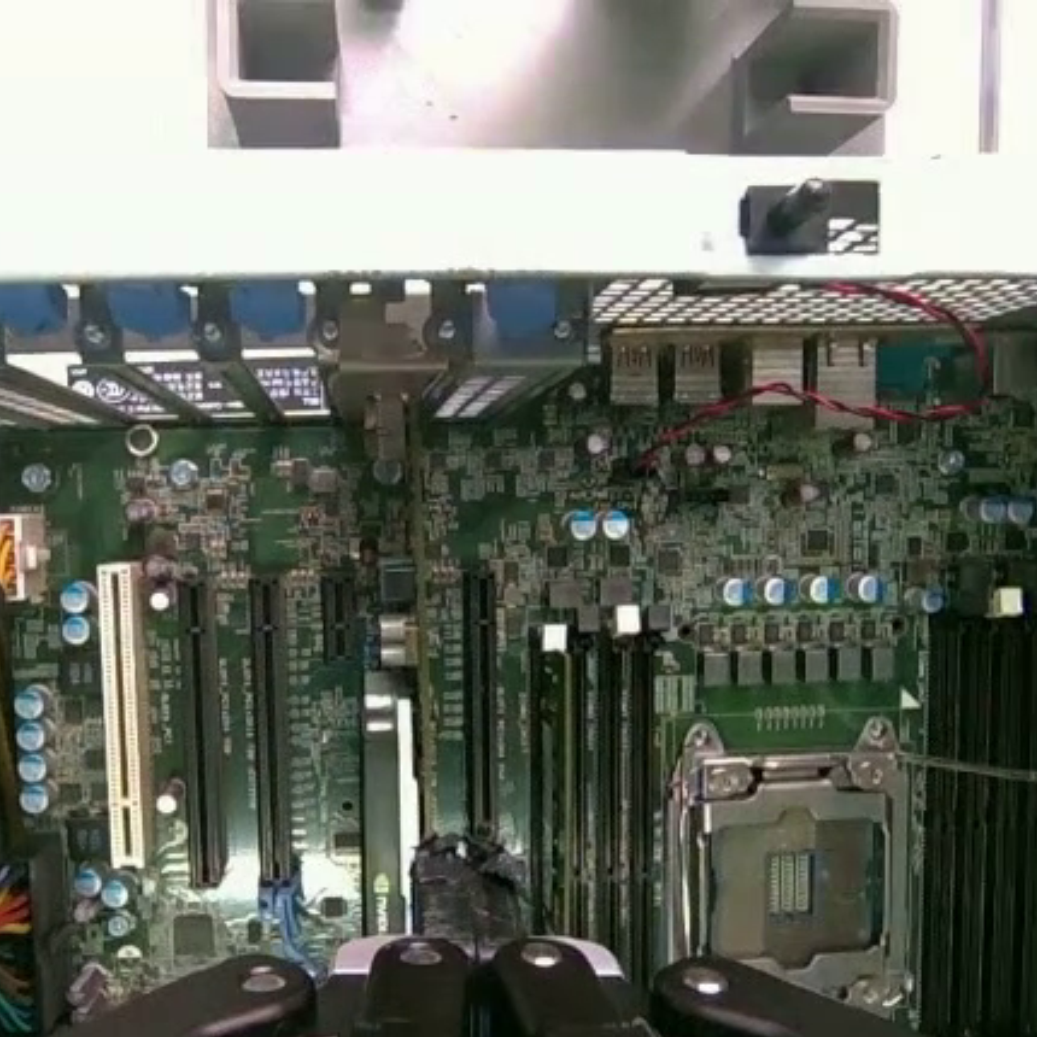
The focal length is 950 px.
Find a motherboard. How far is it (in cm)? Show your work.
Pixel: (309, 661)
Endpoints: (16, 663), (927, 674)
Apparent size = √((927 − 16)² + (674 − 663)²) = 911 px
Actual size ≈ 27.3 cm
Distance = focal length × actual size / apparent size = 950 × 27.3 / 911 = 28.5 cm
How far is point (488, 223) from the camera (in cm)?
12.5
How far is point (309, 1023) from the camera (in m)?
0.096
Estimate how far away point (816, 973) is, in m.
0.292
